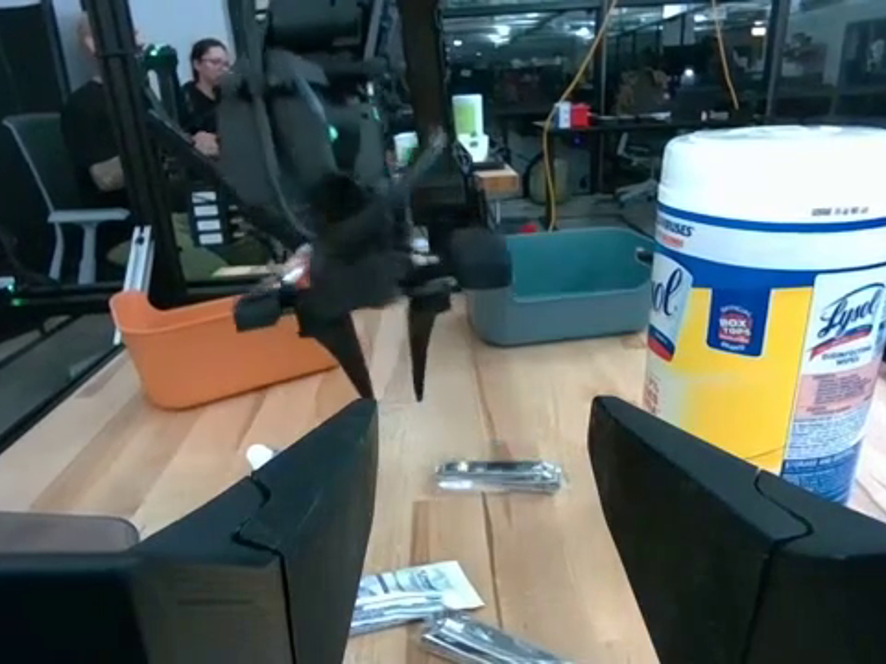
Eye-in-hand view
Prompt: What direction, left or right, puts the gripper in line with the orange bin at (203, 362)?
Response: left

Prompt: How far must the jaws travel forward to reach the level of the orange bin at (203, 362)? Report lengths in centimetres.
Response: 37

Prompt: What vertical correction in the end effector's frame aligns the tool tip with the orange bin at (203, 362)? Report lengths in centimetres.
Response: down by 14

